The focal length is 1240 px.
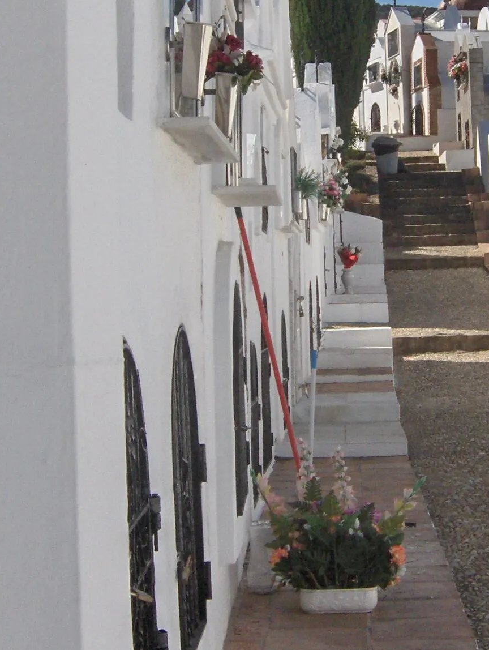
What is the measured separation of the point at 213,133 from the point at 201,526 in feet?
5.77

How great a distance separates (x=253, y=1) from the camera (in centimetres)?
939

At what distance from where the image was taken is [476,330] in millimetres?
18381

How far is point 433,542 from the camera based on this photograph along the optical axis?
7.75 meters

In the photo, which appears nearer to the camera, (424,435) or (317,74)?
(424,435)

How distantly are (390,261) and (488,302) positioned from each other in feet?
14.1

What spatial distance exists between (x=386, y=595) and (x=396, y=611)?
0.30 metres

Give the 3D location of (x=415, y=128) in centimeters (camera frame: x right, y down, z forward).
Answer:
(603, -692, 4337)

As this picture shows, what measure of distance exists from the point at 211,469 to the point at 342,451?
1.92m

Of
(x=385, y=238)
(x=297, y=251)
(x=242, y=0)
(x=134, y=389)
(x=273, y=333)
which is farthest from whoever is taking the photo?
(x=385, y=238)

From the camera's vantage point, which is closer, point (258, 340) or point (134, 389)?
point (134, 389)

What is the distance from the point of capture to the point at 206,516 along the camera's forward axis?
5.63 m

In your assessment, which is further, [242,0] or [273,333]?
[273,333]

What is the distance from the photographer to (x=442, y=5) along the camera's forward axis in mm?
60177

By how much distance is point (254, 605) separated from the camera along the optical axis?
6633 millimetres

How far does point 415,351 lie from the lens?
17715 mm

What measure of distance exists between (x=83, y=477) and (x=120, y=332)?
43 cm

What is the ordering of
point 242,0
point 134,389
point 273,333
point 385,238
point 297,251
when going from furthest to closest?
point 385,238 → point 297,251 → point 273,333 → point 242,0 → point 134,389

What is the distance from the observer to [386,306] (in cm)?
1925

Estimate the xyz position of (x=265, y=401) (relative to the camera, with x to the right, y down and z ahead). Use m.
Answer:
(0.16, 0.57, 9.47)

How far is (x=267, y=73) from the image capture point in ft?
32.8

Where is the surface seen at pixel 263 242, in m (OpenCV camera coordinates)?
(0.15, -0.65, 9.74)

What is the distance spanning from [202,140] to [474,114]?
1155 inches
